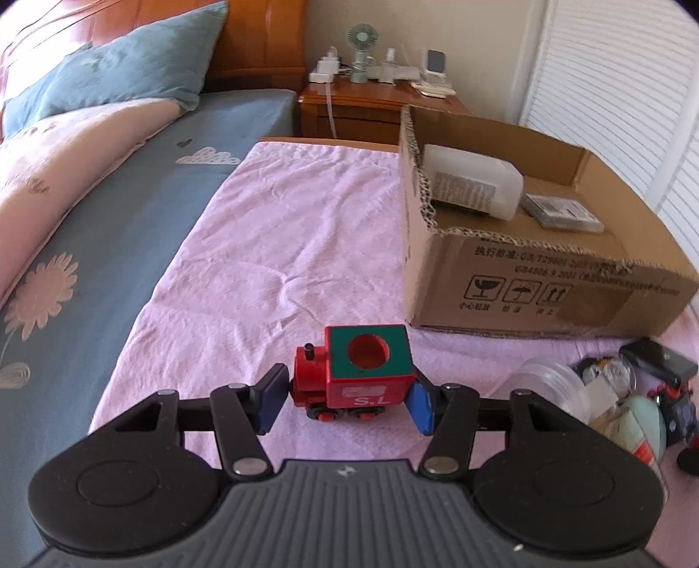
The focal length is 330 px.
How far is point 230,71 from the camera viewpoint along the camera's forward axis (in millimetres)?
796

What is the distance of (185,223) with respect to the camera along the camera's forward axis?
1.268 feet

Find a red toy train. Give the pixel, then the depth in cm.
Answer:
(354, 373), 11.8 cm

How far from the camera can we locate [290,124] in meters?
0.76

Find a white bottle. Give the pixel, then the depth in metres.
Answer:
(476, 183), 0.225 metres

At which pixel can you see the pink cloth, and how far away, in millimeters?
(271,244), 240 millimeters

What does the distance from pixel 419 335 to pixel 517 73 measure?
1256 millimetres

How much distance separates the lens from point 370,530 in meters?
0.04

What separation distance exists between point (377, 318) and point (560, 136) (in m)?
1.02

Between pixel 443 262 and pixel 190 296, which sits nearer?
pixel 443 262

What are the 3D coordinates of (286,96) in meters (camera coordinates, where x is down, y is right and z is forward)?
(-0.545, -0.164, 0.775)

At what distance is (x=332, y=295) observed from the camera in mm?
210

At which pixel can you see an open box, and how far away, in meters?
(546, 279), 0.152 meters

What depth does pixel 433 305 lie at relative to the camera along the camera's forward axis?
6.92 inches

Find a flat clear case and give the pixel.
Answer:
(564, 209)

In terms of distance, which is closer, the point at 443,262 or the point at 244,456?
the point at 244,456

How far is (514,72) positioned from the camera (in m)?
0.90

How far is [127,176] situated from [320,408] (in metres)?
0.57

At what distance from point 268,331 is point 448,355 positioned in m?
0.11

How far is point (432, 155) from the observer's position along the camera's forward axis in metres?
0.23

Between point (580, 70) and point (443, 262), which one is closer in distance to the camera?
point (443, 262)

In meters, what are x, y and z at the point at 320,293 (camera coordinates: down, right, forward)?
(0.000, -0.017, 0.210)
